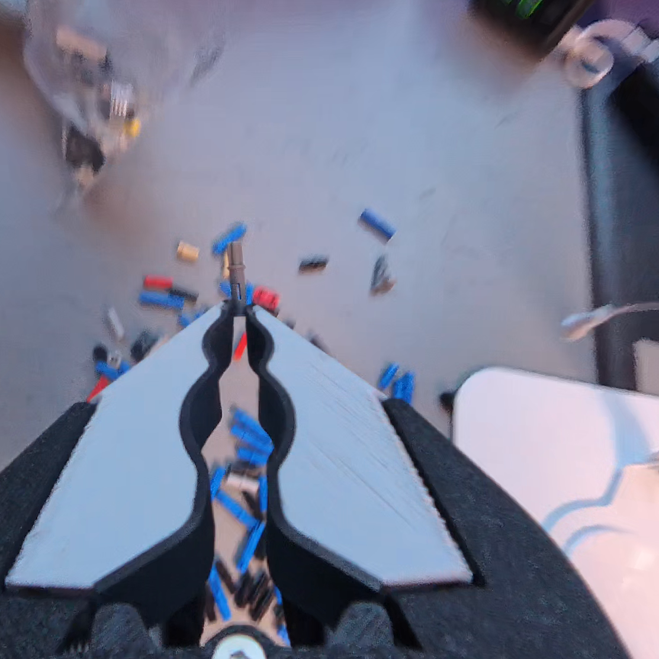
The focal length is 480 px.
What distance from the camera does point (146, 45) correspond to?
0.166m

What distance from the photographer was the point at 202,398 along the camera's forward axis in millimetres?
96

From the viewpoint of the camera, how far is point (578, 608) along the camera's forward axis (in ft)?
0.217

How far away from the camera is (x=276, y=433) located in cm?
10.3

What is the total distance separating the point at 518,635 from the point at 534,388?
0.265 meters

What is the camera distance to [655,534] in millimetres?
295

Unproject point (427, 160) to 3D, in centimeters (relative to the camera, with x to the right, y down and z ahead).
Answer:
(6.0, -11.4, 35.3)

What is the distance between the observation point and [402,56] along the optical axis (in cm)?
38.1

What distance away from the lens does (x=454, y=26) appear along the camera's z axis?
410mm

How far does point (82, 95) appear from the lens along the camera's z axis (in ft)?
0.598

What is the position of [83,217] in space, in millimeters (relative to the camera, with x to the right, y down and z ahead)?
(-143, -64, 255)

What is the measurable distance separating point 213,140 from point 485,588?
29.8 cm

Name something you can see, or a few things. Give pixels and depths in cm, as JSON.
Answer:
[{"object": "small tan peg", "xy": [234, 266], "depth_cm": 14.6}, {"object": "bag", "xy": [95, 54], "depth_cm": 16.9}]
